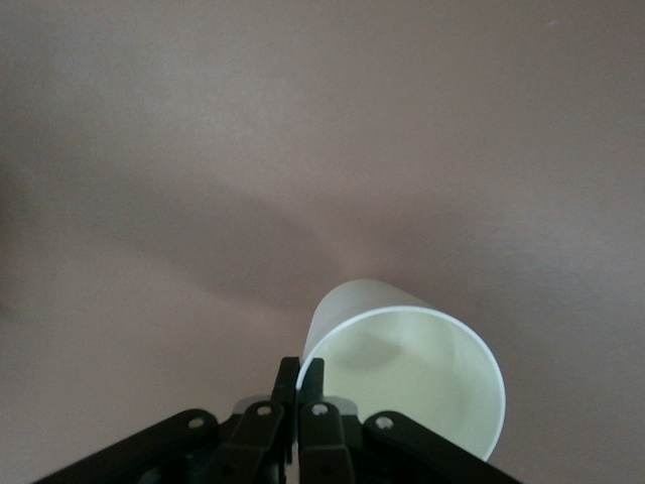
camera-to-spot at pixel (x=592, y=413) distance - 30 centimetres
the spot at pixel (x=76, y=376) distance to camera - 30 centimetres
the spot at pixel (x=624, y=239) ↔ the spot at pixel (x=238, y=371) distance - 30 centimetres
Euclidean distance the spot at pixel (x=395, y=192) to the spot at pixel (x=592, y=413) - 23 centimetres
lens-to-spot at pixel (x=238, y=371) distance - 30 centimetres
